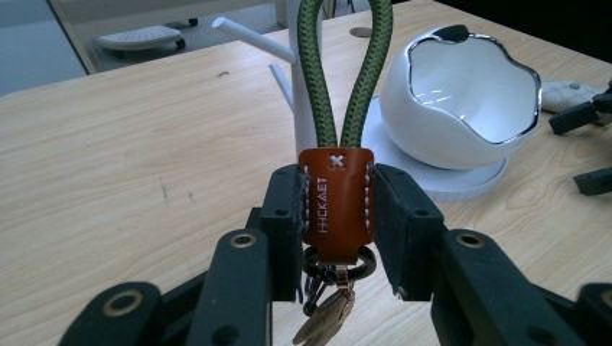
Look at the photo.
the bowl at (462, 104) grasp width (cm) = 12
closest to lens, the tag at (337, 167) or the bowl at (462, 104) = tag
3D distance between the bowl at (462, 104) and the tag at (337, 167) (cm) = 27
